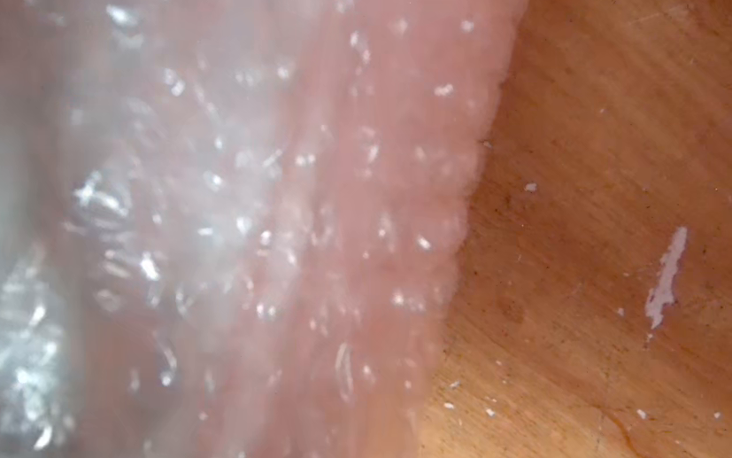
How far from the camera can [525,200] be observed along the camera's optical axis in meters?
0.170

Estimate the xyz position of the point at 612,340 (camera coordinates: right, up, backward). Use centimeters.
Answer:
(7.1, -3.1, -18.0)

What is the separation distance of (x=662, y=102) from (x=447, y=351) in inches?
3.50

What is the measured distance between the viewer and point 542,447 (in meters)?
0.179

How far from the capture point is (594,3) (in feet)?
0.551

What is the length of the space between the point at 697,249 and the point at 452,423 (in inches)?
3.40

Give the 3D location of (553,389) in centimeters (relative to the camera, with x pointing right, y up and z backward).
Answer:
(5.4, -4.4, -17.8)

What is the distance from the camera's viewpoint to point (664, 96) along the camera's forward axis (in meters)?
0.175

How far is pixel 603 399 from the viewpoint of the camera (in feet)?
0.597

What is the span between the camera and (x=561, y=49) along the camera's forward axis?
0.550 ft

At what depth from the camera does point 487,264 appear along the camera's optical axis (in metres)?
0.170

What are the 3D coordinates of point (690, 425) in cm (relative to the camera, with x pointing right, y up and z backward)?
(9.8, -5.7, -18.9)

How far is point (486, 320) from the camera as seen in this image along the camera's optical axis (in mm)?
171

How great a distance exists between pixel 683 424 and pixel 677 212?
2.41 inches

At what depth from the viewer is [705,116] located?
0.586ft
